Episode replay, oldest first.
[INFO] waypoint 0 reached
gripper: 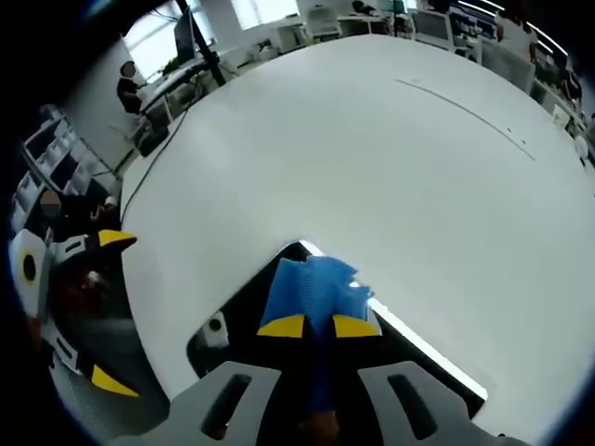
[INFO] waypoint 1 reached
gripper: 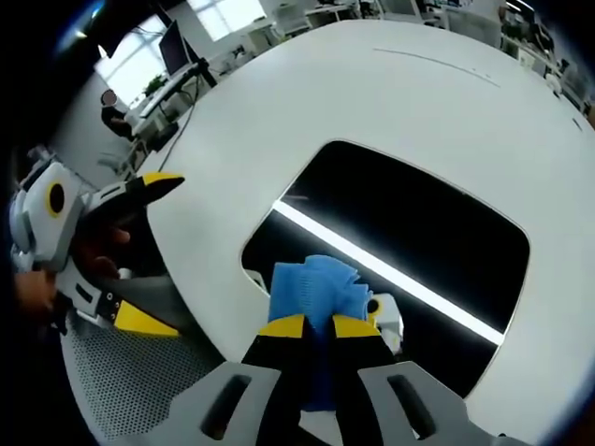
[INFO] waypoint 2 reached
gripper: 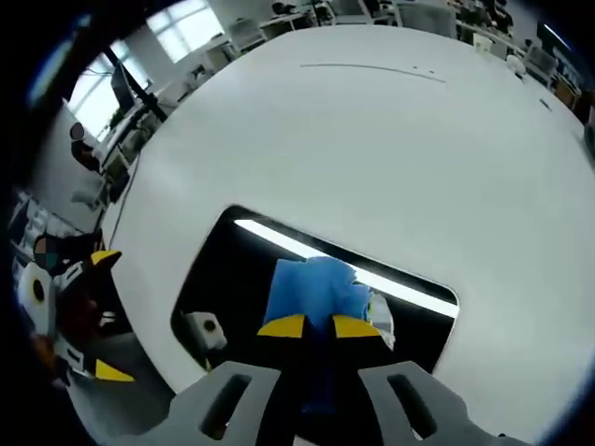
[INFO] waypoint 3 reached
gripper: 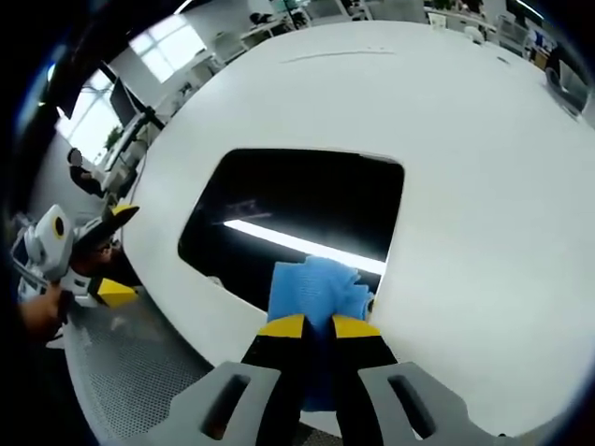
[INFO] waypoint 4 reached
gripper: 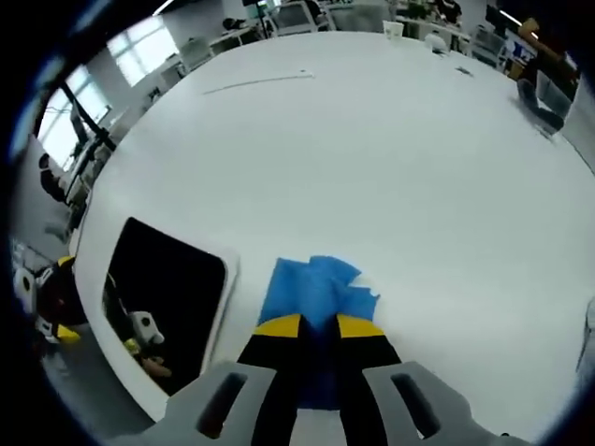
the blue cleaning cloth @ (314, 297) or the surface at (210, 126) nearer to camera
The blue cleaning cloth @ (314, 297).

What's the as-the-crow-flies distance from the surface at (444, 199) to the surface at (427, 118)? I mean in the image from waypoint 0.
14.5 centimetres.

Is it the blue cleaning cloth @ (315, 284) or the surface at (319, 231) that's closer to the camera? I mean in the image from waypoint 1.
The blue cleaning cloth @ (315, 284).

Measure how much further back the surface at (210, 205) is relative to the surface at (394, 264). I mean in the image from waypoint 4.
6.2 centimetres.

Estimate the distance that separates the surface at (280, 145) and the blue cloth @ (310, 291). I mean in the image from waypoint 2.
18.0 centimetres.

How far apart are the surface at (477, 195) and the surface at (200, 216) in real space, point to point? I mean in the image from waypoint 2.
30.4 centimetres.

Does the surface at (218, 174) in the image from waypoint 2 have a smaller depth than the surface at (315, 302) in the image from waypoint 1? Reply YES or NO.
NO.

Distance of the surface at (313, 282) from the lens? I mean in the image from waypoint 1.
11.2 centimetres.

